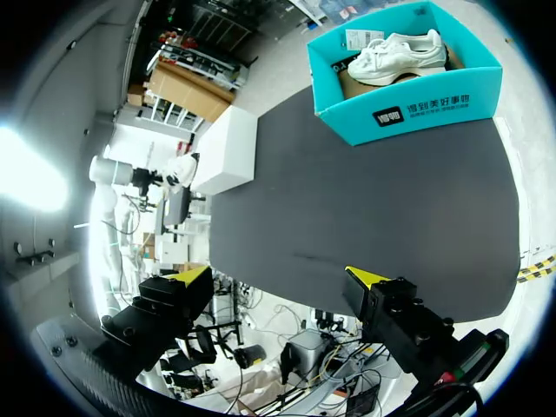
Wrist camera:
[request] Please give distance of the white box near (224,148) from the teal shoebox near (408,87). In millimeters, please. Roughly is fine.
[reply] 592 millimeters.
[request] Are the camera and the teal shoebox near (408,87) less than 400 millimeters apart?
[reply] Yes.
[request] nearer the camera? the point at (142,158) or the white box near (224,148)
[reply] The white box near (224,148).
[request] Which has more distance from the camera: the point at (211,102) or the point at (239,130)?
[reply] The point at (211,102).
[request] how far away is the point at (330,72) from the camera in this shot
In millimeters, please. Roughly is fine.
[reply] 411 millimeters.
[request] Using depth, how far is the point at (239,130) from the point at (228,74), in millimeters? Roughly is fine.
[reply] 3141 millimeters.
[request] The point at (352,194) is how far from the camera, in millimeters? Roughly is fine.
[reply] 406 millimeters.
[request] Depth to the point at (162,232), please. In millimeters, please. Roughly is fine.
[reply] 2515 millimeters.
